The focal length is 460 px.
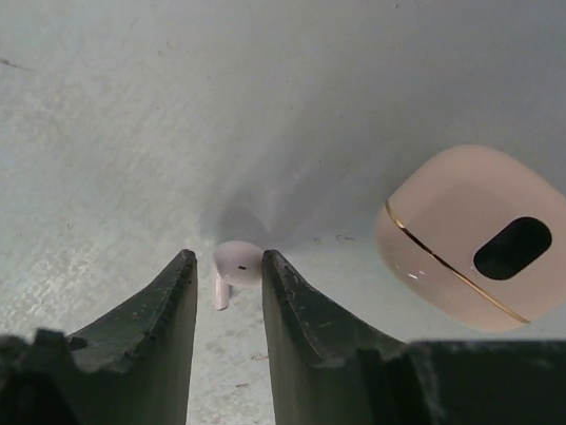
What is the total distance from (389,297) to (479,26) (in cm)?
8.7

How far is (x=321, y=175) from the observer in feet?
0.466

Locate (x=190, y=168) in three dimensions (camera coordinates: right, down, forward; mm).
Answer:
(-30, -14, 145)

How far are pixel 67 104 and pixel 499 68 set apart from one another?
0.126m

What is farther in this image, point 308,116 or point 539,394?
point 308,116

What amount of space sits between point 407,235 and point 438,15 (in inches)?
2.25

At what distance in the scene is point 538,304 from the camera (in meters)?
0.129

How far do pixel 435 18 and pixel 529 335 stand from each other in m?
0.109

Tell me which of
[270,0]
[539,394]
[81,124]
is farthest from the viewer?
[81,124]

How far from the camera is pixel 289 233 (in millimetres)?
152

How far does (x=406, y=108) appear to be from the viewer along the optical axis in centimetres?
13.0

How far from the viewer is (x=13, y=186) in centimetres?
15.4

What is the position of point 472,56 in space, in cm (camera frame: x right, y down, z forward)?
(4.9, -4.1, 12.3)

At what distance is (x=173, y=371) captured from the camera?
0.092 metres

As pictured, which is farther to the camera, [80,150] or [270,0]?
[80,150]

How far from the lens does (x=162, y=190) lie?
14.9 centimetres

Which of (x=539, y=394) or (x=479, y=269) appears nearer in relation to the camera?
(x=539, y=394)

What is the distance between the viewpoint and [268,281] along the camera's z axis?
4.95 inches

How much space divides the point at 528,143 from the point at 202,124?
92 millimetres

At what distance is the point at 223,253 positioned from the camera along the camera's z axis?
0.503ft

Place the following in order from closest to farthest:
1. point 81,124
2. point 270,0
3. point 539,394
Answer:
point 539,394 → point 270,0 → point 81,124

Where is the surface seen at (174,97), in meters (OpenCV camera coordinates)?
(-0.033, -0.035, 0.134)
